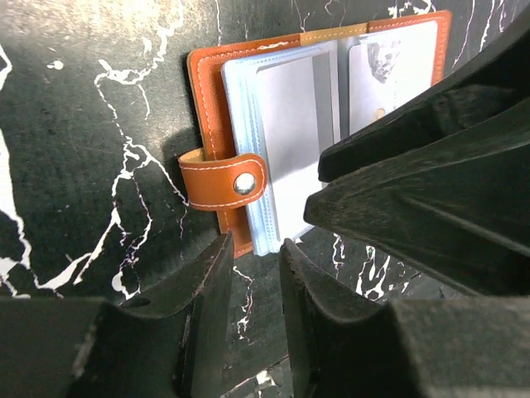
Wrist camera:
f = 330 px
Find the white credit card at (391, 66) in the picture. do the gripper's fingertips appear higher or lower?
Lower

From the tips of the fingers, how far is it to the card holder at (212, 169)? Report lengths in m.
0.04 meters

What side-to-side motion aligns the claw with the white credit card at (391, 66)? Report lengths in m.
Right 0.08 meters

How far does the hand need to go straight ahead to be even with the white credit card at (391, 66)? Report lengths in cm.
10 centimeters

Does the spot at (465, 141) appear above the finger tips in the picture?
Yes

